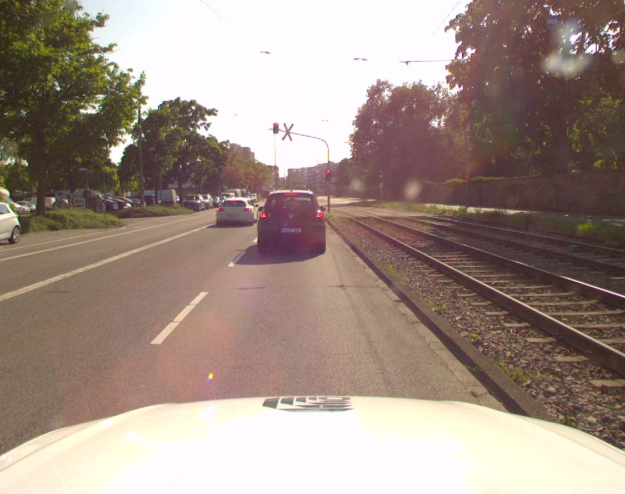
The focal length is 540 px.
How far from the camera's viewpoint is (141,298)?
8.01m

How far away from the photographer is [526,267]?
34.7 ft

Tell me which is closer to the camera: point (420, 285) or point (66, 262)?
point (420, 285)

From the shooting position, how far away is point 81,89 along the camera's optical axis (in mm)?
26098

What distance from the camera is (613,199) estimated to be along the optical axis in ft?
81.1

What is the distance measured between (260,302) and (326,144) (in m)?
30.4

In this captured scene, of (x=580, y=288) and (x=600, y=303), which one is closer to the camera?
(x=600, y=303)

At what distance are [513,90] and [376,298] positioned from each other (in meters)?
22.5

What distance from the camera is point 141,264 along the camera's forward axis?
38.4ft

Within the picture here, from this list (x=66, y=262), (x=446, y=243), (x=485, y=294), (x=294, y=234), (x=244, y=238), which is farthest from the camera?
(x=244, y=238)

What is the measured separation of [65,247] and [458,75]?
2301 cm

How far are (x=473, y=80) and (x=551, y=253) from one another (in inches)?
755

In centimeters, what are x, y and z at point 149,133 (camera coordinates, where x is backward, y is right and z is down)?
(-4542, -1416, -970)

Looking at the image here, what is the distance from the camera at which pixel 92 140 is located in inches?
1106

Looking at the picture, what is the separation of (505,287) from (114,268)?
24.7 ft

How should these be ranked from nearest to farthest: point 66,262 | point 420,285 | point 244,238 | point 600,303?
point 600,303, point 420,285, point 66,262, point 244,238

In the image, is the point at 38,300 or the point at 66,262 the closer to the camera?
the point at 38,300

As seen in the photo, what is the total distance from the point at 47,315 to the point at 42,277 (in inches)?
144

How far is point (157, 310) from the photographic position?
7106 mm

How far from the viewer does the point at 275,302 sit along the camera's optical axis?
770 cm

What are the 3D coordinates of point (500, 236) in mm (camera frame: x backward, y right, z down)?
(-18444, 6341, -394)

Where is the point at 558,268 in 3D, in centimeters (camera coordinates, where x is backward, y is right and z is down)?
(-1099, 489, 38)

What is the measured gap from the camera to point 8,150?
3136 centimetres
